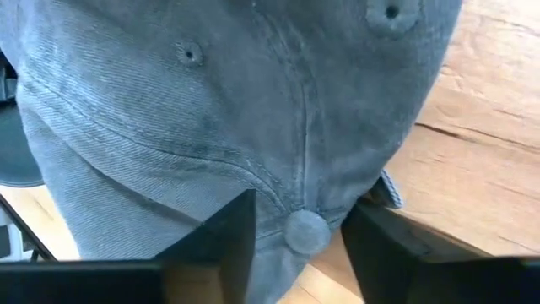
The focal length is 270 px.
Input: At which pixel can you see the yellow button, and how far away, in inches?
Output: not visible
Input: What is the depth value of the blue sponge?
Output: no blue sponge in view
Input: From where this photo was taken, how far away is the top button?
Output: 4 inches
